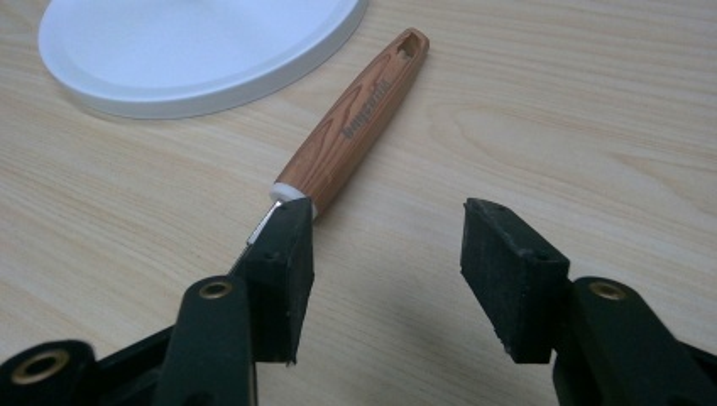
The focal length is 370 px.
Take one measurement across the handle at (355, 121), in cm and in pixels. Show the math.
Physical size ≈ 2.2 cm
Opposite edges: (333, 105), (375, 136)
Size in the image = √((375 − 333)² + (136 − 105)²) = 52 px
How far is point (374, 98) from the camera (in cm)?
16.0
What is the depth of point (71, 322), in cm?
14.2
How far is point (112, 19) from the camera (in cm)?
22.7
